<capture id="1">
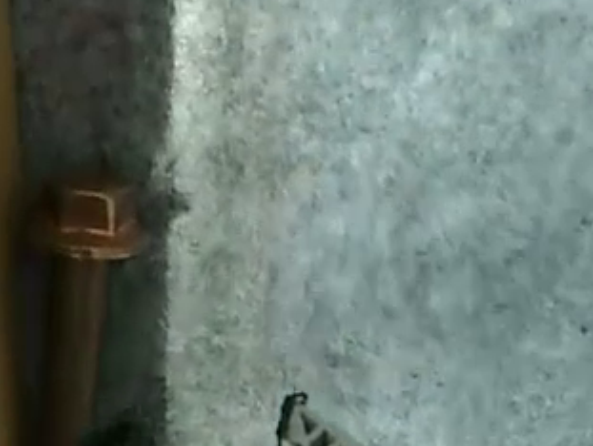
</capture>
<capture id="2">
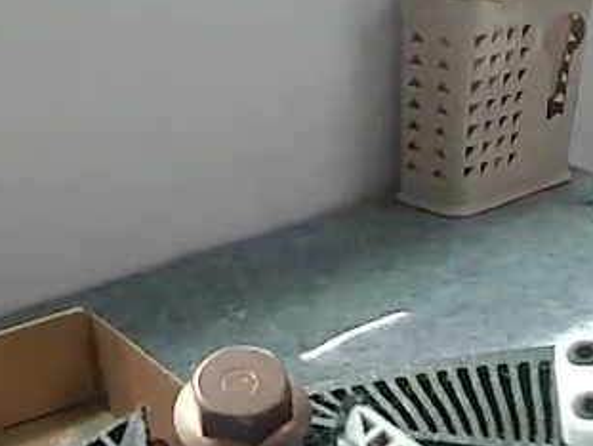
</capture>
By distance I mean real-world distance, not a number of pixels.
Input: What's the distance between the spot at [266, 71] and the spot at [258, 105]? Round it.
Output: about 2cm
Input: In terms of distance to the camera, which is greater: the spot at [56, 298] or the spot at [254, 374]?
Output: the spot at [56, 298]
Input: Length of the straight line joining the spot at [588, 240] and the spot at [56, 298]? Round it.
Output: about 36cm
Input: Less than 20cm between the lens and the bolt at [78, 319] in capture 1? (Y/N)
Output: Y
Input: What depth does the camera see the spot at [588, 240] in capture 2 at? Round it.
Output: about 62cm
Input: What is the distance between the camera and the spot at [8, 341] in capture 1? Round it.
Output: about 14cm
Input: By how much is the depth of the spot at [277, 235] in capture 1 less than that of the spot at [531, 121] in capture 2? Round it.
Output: 53cm
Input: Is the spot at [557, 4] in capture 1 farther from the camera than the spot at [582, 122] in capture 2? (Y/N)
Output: N
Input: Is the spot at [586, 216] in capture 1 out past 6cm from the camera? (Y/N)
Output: Y
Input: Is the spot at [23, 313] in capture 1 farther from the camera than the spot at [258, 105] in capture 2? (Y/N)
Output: N
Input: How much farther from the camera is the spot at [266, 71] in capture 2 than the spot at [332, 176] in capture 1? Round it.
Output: 45cm
